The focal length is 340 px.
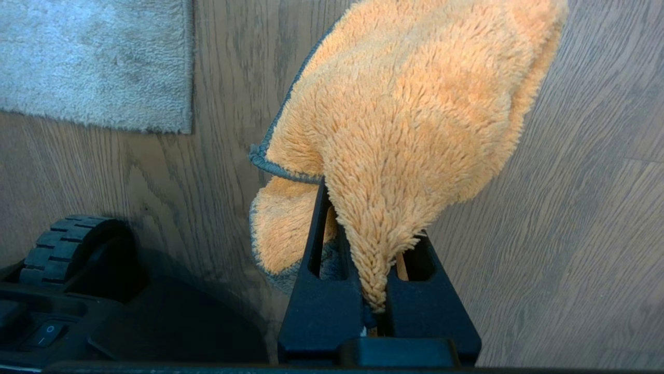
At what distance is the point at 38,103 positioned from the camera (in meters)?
0.400

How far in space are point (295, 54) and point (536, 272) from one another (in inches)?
17.97

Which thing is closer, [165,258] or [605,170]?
[605,170]

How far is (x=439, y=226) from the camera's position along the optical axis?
1.513 ft

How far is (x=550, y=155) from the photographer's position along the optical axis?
0.410 m

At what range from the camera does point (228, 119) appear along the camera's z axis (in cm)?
41.5

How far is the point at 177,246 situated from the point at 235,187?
0.144 meters

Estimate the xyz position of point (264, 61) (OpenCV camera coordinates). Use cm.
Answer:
(-7.8, -14.3, 38.5)

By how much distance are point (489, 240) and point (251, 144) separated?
0.354 meters

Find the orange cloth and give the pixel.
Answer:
(415, 104)

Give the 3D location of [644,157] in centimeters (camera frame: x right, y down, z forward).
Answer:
(38.8, -3.4, 40.4)

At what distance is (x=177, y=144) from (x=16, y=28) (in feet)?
0.677

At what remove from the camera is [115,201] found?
475mm

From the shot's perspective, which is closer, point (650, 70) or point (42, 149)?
point (650, 70)

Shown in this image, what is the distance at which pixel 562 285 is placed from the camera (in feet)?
1.612

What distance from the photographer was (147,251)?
1.664 feet

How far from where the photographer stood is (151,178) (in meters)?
0.456
